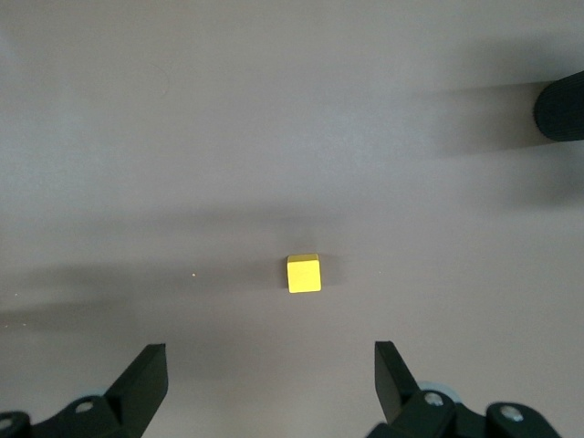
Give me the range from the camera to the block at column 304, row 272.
54.7 cm or so.
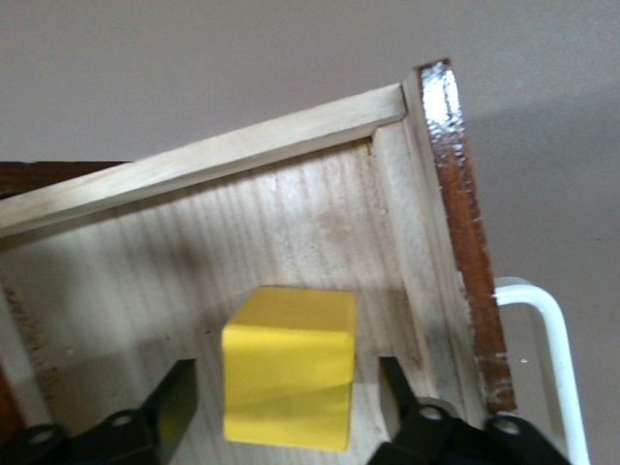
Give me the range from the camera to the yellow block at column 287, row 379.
13.7 cm or so.
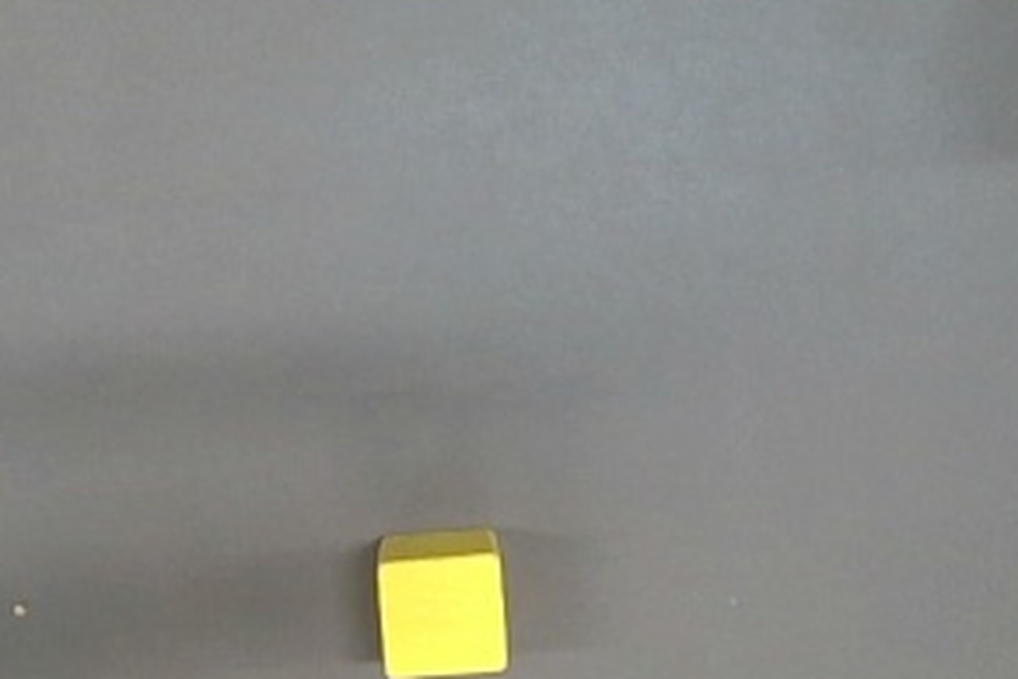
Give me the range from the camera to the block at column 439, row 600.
54.6 cm or so.
